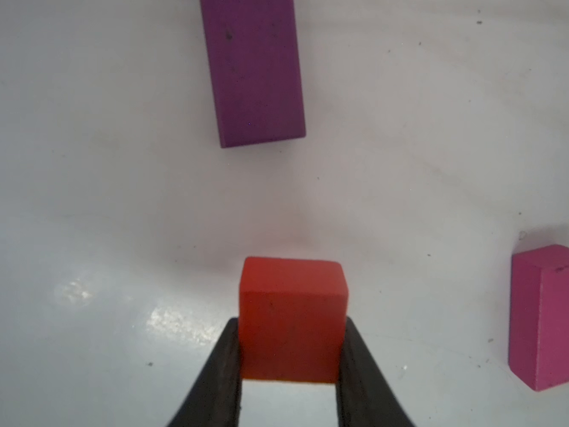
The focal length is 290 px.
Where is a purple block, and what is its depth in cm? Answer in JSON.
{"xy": [250, 37], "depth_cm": 8.8}
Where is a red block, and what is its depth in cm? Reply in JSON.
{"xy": [293, 314], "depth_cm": 7.7}
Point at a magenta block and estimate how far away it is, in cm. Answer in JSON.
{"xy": [549, 318], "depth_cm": 12.8}
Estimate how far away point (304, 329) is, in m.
0.078
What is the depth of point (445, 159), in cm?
12.2
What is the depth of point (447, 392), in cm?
14.2
